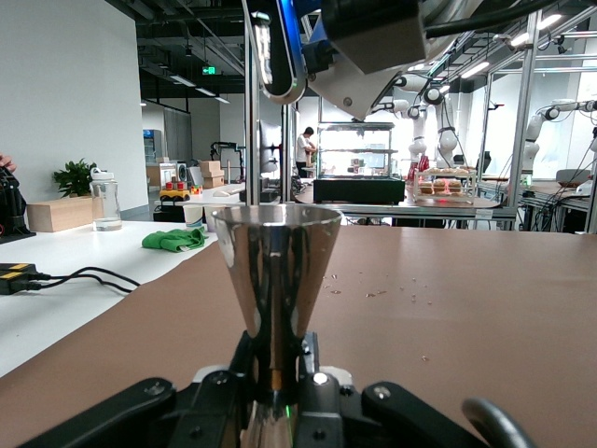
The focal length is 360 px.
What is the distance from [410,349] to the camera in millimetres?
464

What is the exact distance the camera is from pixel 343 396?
12.0 cm

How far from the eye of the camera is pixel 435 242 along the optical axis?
1.05 m

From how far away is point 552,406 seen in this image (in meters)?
0.36

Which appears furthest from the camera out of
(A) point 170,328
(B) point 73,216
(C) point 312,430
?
(B) point 73,216

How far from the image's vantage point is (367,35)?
167mm

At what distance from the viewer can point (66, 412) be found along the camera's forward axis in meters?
0.34

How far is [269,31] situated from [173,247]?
2.738 ft

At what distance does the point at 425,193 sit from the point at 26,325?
1.97m

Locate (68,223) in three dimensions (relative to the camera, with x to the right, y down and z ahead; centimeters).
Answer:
(-80.5, -1.6, 124.0)

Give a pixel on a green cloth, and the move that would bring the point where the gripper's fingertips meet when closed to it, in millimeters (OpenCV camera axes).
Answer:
(173, 240), offset (-338, -29, 823)

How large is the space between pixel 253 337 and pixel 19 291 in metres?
0.74

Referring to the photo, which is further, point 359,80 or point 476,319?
point 476,319

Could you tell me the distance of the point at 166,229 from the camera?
123.8 cm

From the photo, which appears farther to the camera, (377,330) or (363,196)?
(363,196)

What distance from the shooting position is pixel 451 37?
20.9 cm

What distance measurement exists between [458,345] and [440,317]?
85 millimetres

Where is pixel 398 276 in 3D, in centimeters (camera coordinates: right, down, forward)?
(20.3, 10.1, 75.2)
